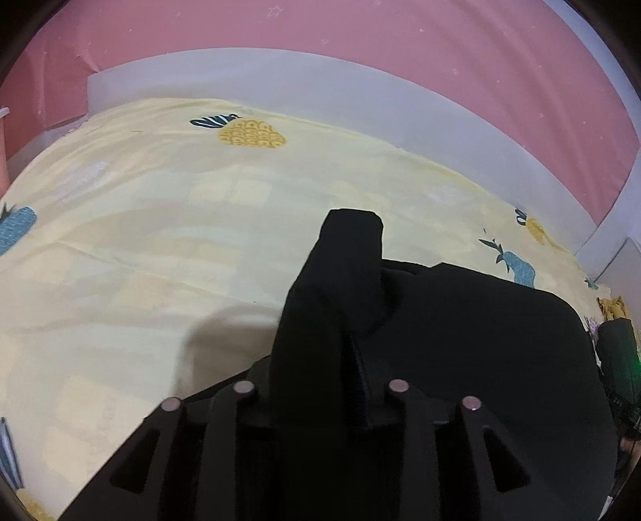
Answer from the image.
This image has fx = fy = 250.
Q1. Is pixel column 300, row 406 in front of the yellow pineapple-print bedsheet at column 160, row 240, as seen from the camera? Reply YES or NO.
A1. YES.

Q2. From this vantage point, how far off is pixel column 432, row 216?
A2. 0.322 metres from the camera.

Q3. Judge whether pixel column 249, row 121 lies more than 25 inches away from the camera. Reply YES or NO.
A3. NO.

